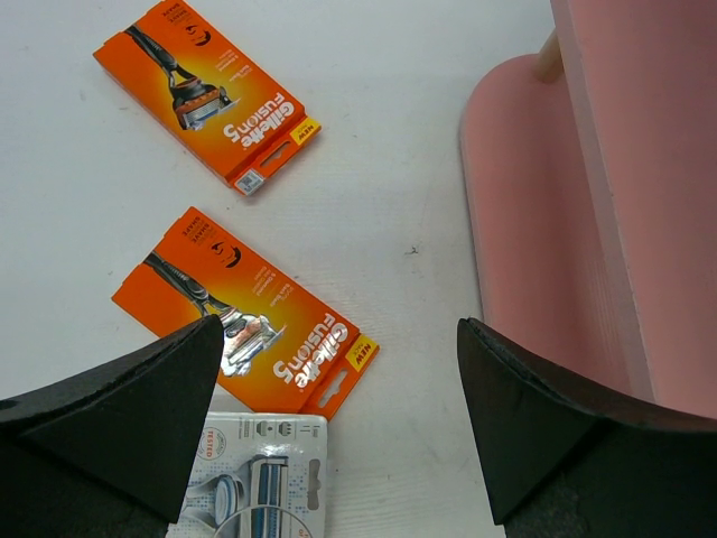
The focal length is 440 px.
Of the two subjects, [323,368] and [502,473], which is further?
[323,368]

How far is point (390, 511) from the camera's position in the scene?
34.4 cm

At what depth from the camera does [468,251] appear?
40.0 centimetres

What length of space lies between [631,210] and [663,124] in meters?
0.053

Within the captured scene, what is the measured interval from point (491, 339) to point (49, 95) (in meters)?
0.469

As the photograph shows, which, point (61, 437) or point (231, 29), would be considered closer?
point (61, 437)

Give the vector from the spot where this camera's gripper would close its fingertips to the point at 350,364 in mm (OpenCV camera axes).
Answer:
(0, 55, 201)

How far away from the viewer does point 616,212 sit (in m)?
0.208

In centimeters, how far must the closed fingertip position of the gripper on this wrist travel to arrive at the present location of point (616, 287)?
14.3

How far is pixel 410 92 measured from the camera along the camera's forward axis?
17.10 inches

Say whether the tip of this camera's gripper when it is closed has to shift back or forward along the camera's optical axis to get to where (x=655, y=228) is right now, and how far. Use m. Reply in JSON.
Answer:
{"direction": "forward", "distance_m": 0.057}

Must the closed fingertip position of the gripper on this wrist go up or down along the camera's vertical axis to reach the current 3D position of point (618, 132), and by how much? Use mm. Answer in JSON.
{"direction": "up", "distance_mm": 88}

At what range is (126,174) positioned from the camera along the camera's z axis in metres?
0.393

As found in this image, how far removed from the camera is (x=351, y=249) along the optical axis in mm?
392

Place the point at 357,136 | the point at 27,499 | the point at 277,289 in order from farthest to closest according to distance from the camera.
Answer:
the point at 357,136, the point at 277,289, the point at 27,499

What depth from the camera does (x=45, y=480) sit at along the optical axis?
2.55 inches

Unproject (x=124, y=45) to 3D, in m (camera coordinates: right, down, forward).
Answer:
(-0.211, -0.208, 0.397)

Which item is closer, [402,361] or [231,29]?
[402,361]

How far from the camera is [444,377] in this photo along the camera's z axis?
14.63 inches

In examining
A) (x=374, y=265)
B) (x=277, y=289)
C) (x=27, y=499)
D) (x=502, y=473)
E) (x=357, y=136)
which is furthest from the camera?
(x=357, y=136)

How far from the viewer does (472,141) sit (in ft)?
1.307

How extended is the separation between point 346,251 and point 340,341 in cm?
8.5

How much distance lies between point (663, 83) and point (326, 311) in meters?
0.257

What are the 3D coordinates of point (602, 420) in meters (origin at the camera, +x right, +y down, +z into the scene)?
(0.037, 0.022, 0.065)

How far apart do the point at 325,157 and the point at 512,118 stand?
0.177m

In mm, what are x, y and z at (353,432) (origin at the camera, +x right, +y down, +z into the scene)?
(-2, 128, 356)

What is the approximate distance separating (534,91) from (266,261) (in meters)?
0.296
